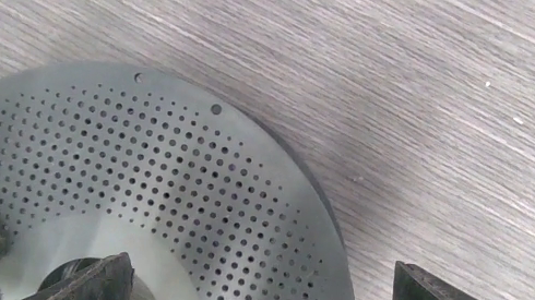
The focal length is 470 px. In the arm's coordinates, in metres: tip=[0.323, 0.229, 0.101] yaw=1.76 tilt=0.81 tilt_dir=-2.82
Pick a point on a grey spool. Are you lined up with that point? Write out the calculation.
Grey spool: at (94, 156)
Spot straight below the gripper: (267, 260)
Gap right in the image ~ -0.063 m
Gap up in the image ~ 0.037 m
Image right, in the arm's axes = (cos(yaw), sin(yaw)) = (cos(1.76), sin(1.76)) = (-0.188, 0.982)
Image up, in the arm's axes = (-sin(yaw), cos(yaw)) = (-0.982, -0.188)
Move = gap right * image right + gap up * image up = -0.063 * (-0.188, 0.982) + 0.037 * (-0.982, -0.188) = (-0.024, -0.069) m
New position = tip + move = (0.323, 0.229) + (-0.024, -0.069) = (0.299, 0.160) m
Distance to move = sqrt((-0.024)**2 + (-0.069)**2) = 0.073 m
Lined up (within 0.02 m)? 0.073 >= 0.02, so no
